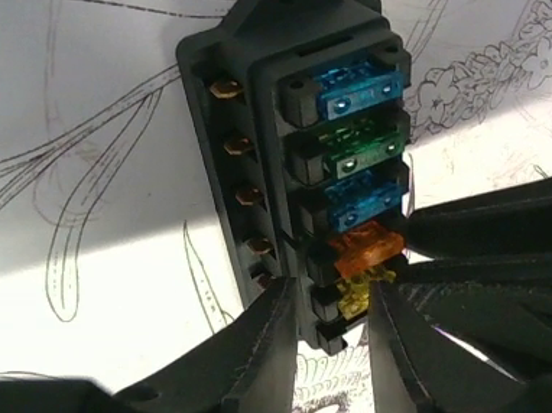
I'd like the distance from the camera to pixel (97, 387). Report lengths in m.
Around 0.039 metres.

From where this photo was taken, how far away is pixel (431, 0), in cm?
Roughly 15.8 centimetres.

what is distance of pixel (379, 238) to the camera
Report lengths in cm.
Looks like 14.4 centimetres.

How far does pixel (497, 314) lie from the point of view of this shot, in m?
I'd say 0.136 metres.

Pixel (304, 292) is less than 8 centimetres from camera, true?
No.

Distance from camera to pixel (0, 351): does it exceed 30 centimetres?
No.

